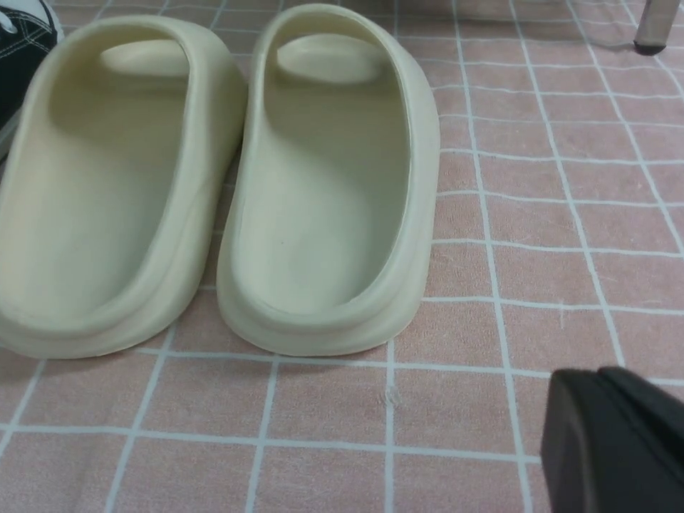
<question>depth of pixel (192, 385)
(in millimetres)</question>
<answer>268</answer>
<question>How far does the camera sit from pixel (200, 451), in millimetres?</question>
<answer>246</answer>
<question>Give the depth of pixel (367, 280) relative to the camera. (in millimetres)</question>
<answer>283</answer>
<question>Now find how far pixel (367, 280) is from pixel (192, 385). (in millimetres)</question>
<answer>86</answer>
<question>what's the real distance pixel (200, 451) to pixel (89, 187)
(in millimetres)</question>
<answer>160</answer>
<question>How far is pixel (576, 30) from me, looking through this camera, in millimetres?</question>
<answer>518</answer>
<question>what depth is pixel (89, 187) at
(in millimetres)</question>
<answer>334</answer>
